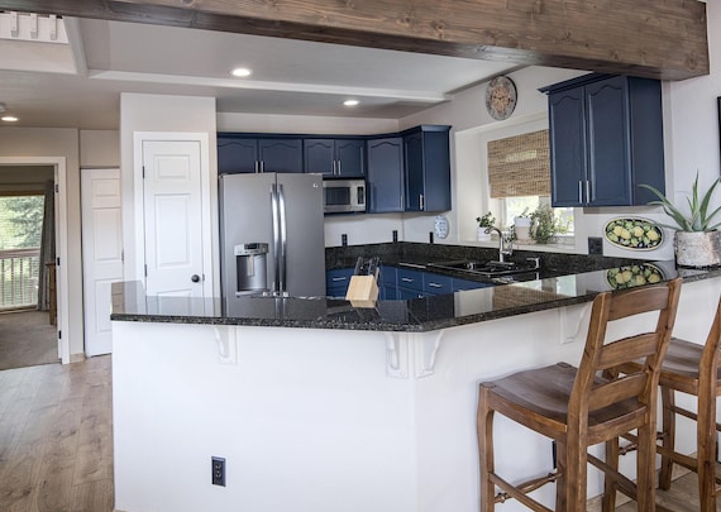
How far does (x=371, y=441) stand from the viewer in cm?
187

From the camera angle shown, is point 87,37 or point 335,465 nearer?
point 335,465

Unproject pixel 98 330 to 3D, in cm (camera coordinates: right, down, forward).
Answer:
(-273, 78, 548)

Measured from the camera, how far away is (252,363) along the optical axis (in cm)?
202

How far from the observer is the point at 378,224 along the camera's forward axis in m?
5.61

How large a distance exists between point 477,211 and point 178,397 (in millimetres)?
3339

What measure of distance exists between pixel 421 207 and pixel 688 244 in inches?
98.9

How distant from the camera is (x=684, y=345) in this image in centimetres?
224

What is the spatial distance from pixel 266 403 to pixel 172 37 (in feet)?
7.47

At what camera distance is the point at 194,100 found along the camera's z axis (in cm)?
428

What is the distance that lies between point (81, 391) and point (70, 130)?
2.62 m

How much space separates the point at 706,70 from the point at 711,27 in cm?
23

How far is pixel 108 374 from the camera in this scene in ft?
15.7

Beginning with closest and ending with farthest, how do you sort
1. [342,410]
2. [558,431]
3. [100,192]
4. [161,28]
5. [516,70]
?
[558,431]
[342,410]
[161,28]
[516,70]
[100,192]

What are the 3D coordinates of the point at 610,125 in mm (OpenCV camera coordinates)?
(1407, -732, 2906)

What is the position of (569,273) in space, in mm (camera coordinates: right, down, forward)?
(1460, 124, 3585)

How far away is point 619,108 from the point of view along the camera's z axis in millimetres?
2858

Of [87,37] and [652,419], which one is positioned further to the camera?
[87,37]

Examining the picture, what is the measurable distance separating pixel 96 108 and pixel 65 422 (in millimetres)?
2539

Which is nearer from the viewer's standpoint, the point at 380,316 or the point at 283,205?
the point at 380,316

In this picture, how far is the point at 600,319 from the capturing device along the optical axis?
1448mm

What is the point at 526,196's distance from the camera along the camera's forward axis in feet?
14.1

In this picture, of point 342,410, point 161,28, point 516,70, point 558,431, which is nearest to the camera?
point 558,431
